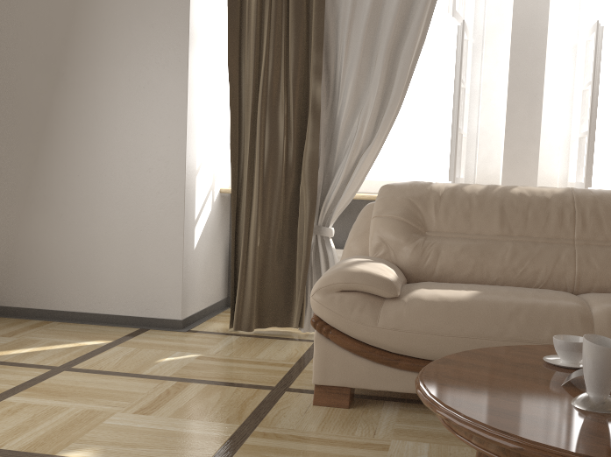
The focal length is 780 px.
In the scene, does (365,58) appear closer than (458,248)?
No

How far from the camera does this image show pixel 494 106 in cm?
487

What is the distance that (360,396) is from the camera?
126 inches

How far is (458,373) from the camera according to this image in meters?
2.06

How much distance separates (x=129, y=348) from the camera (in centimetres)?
391

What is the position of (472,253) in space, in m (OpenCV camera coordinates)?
(0.73, 0.11, 3.39)

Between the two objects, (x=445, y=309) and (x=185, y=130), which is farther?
(x=185, y=130)

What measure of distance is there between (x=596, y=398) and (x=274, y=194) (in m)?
2.78

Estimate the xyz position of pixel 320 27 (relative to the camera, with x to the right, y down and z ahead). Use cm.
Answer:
(8, -109, 425)

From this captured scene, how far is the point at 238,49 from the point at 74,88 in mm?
954

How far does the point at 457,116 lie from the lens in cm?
435

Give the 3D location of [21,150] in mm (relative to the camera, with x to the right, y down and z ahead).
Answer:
(-1641, -452, 4509)

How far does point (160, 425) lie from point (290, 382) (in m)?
0.79

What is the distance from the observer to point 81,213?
4.46m

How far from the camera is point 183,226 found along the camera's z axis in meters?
4.35

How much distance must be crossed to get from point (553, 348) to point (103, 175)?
2.85 metres

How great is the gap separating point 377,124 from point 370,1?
662 millimetres

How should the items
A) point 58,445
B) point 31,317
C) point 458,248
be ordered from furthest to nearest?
point 31,317 > point 458,248 > point 58,445

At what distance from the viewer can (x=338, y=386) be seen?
10.0 feet

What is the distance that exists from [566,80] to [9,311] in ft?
12.1

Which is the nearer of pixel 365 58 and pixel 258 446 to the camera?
pixel 258 446

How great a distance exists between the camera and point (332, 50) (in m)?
4.33

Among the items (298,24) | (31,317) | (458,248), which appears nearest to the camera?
(458,248)
